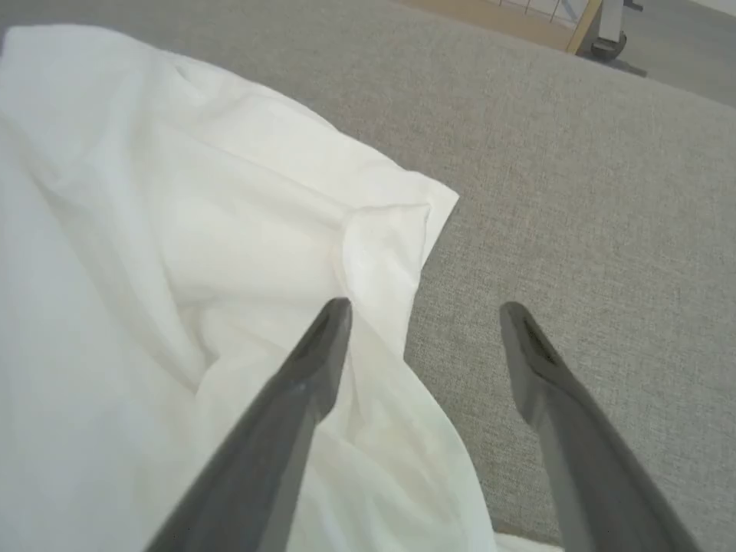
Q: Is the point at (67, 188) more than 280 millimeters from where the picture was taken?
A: No
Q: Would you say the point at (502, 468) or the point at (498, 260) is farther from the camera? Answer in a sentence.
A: As for the point at (502, 468) and the point at (498, 260), the farther away is the point at (498, 260).
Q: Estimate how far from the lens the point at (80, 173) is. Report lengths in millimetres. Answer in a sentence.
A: The camera is separated from the point at (80, 173) by 175 millimeters.
